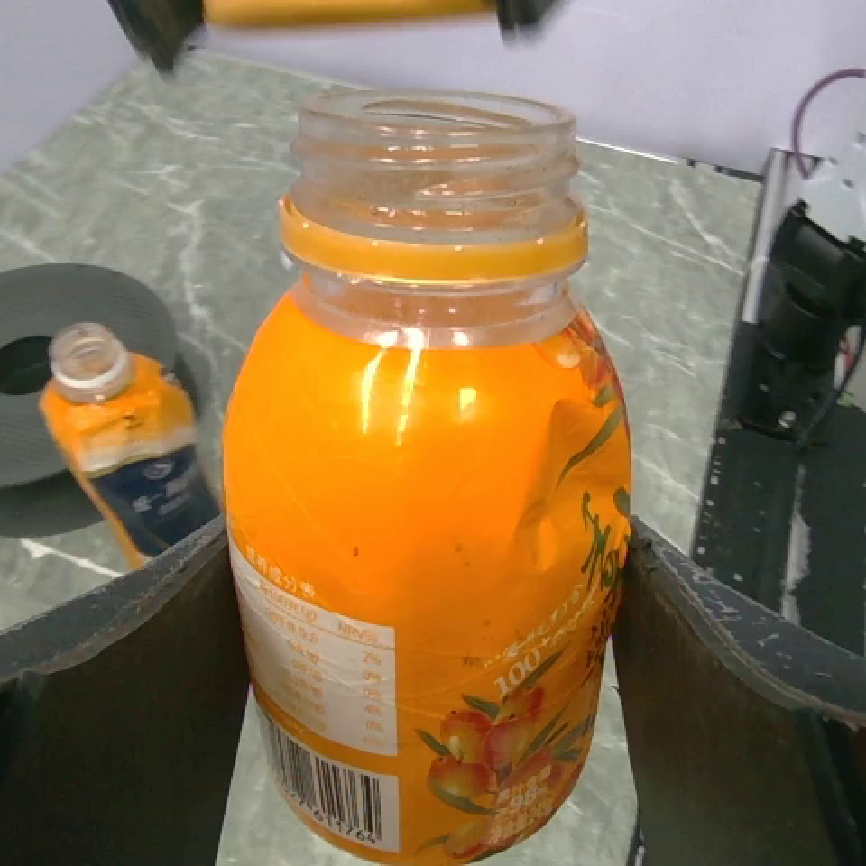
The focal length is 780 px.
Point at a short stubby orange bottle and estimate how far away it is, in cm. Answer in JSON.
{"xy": [426, 441], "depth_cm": 9.1}
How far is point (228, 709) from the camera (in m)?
0.119
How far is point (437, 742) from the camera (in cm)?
10.9
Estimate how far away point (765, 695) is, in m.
0.071
